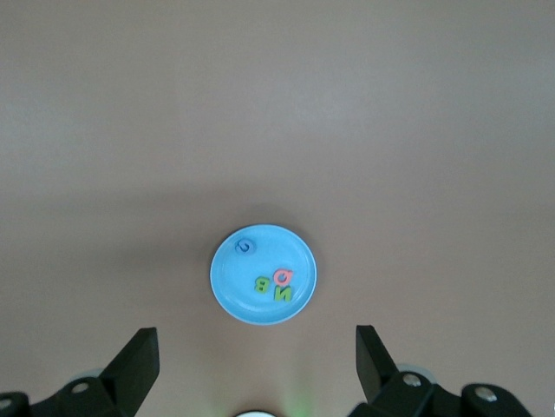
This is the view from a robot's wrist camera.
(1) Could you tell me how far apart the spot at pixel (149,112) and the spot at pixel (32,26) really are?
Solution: 22.5 centimetres.
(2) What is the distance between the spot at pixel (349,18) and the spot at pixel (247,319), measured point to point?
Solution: 56.8 centimetres.
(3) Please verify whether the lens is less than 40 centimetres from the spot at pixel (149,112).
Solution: No.
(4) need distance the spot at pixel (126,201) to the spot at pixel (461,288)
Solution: 67.5 centimetres.
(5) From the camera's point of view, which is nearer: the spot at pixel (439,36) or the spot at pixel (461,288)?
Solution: The spot at pixel (439,36).
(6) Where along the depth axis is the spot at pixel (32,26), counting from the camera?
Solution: 54.7 centimetres.
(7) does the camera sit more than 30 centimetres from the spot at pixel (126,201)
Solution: Yes.
